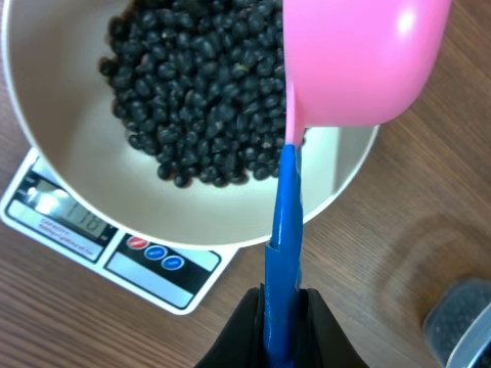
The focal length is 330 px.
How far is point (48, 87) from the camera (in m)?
0.153
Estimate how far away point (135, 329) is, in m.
0.268
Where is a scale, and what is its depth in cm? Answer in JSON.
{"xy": [171, 275], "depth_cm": 24.5}
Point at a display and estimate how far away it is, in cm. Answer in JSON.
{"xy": [50, 200], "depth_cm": 22.3}
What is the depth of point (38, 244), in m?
0.245
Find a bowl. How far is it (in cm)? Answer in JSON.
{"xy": [205, 218], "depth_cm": 18.7}
